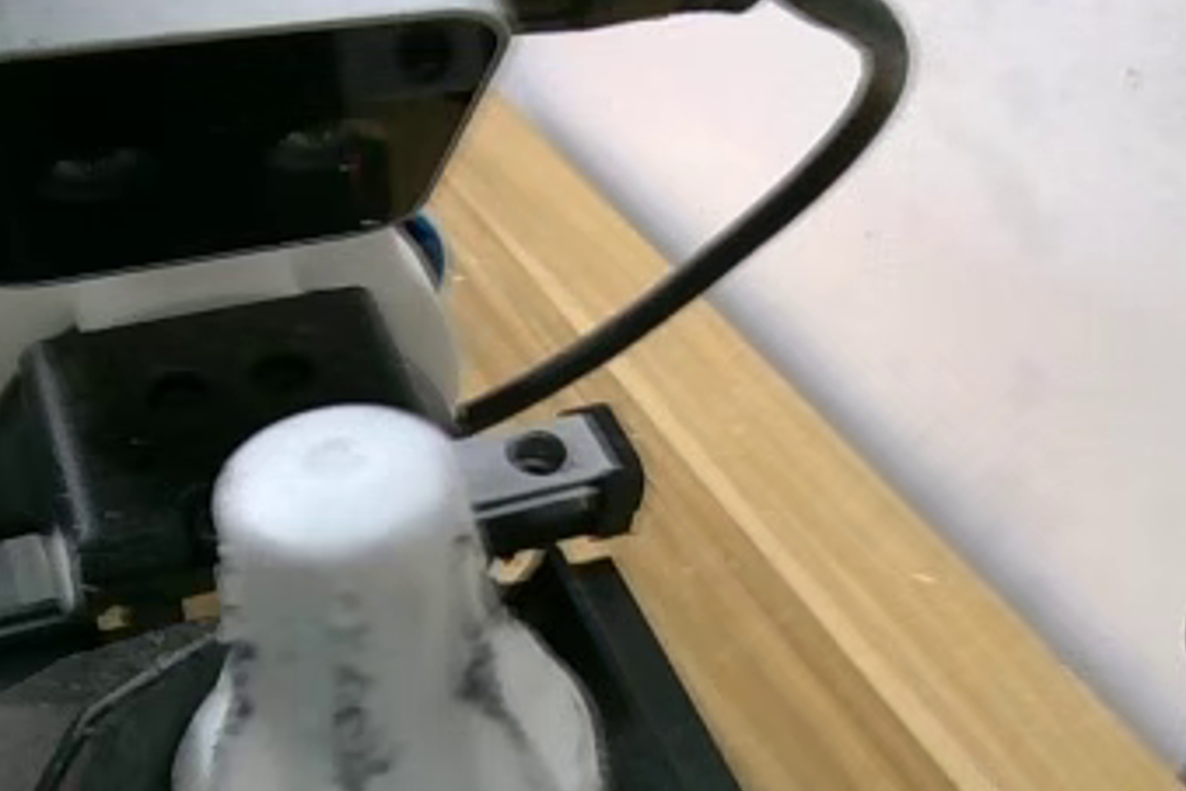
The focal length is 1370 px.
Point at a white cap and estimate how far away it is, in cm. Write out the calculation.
Position in the image: (390, 764)
Endpoints: (178, 767), (597, 746)
Size in pixels = sqrt((597 - 178)**2 + (767 - 746)**2) = 420 px
Physical size ~ 2.7 cm
Distance = focal length * physical size / size in pixels = 1370 * 2.7 / 420 = 8.8 cm
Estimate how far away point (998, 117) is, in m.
0.369
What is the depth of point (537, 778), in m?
0.086
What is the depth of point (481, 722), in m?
0.084
